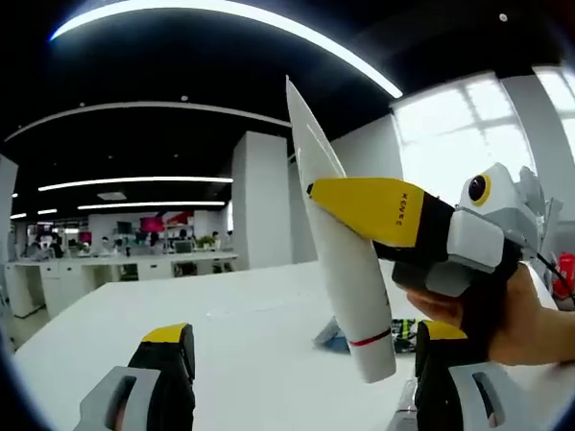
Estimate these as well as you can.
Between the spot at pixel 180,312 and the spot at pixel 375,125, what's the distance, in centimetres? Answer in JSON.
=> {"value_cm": 304.3}
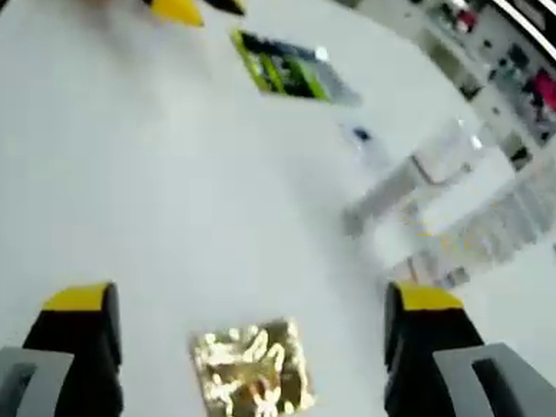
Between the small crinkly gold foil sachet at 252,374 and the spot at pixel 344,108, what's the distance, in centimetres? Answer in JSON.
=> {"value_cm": 30.8}
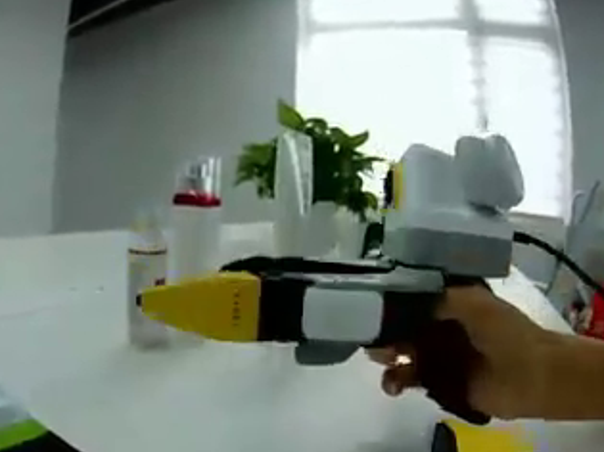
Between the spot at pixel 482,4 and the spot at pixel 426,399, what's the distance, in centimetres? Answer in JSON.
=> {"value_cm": 251.8}
